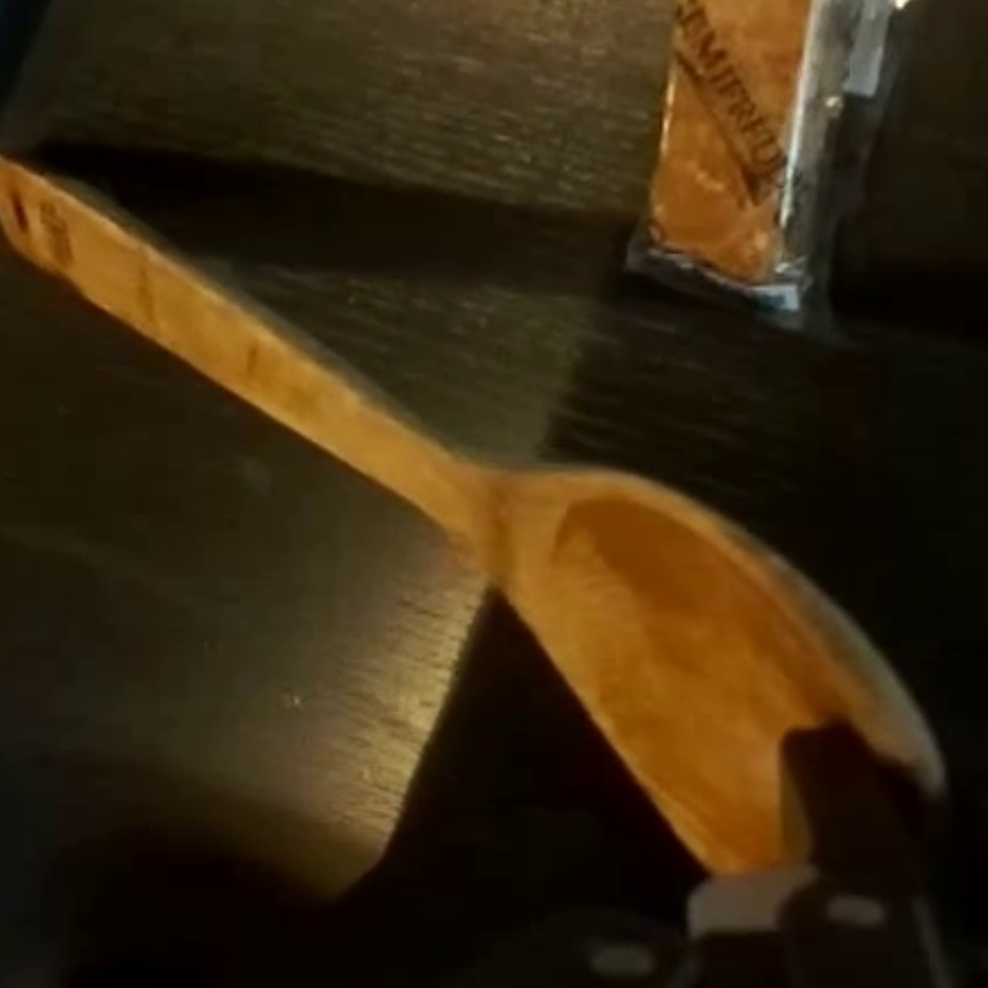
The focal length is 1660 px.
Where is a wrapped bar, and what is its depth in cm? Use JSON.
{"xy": [748, 60], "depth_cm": 28.6}
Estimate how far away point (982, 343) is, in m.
0.31
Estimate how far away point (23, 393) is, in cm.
41.8
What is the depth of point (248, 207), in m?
0.36
